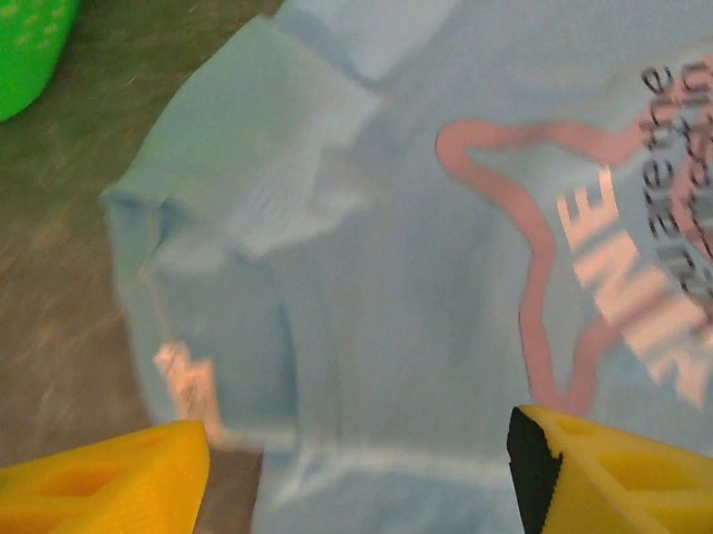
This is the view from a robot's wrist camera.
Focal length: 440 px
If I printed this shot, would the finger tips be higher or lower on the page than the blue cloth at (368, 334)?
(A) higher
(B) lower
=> B
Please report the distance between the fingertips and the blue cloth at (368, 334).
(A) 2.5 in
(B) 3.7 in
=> B
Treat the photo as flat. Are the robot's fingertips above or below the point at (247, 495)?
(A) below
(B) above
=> B
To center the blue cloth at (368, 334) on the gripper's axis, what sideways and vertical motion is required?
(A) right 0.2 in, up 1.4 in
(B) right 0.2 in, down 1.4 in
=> B
